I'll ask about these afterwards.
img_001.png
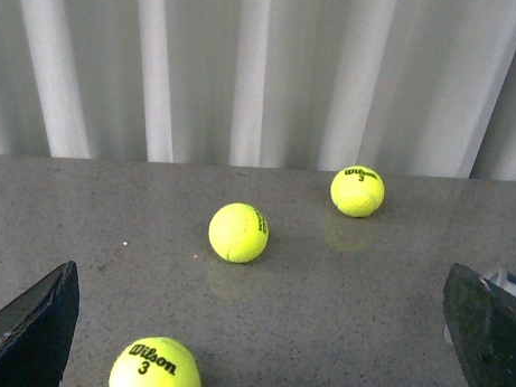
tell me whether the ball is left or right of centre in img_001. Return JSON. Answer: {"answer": "left"}
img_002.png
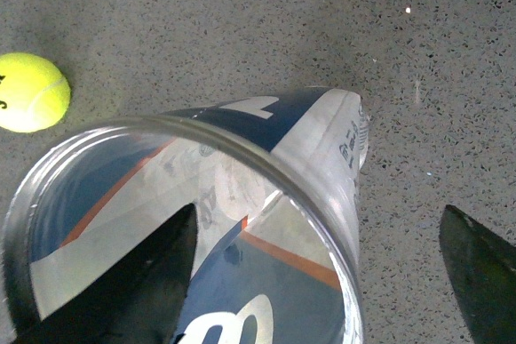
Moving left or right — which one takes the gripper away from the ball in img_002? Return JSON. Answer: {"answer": "right"}
